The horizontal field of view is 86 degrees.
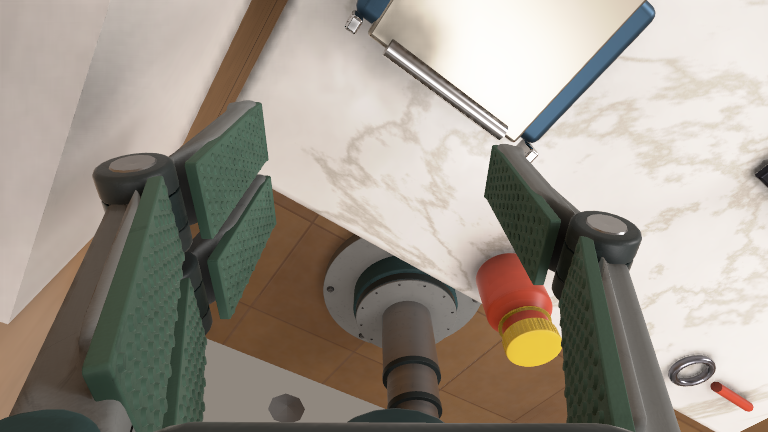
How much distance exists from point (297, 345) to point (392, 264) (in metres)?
0.610

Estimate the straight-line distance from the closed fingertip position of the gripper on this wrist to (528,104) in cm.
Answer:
16.2

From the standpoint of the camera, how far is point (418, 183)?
1.235ft

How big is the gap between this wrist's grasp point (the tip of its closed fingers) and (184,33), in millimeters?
118

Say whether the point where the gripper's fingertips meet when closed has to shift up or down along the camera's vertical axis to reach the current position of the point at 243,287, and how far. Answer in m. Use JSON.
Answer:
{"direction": "down", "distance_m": 0.040}

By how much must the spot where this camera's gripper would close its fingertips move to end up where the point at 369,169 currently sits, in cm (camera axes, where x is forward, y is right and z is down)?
(19.2, -1.1, -2.9)

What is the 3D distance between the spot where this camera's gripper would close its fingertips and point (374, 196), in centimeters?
20.8

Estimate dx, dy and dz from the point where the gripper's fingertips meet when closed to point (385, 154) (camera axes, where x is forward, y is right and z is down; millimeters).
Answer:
(185, 3, -41)

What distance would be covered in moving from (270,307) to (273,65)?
4.350 ft

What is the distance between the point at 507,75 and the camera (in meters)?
0.274

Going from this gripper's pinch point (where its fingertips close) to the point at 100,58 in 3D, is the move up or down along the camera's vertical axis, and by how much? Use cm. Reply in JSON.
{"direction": "up", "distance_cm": 3.7}

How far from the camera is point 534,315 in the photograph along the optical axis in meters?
0.360

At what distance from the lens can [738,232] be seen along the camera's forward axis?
415 mm

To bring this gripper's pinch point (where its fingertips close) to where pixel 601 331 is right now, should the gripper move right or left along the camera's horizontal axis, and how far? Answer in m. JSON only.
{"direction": "right", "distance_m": 0.048}

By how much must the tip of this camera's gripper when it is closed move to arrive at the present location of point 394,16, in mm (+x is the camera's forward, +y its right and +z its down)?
(77, 8, -110)

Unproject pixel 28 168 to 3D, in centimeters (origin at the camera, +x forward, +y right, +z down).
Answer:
(14.3, -12.3, -1.6)

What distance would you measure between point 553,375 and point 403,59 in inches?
72.78

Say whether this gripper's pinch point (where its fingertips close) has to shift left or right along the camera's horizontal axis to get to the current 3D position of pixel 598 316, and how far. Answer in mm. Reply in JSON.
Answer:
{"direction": "right", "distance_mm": 49}

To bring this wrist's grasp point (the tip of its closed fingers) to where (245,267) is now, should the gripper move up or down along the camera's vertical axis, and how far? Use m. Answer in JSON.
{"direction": "down", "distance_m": 0.032}

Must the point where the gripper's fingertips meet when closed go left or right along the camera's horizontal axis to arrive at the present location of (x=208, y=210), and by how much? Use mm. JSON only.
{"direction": "left", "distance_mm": 52}
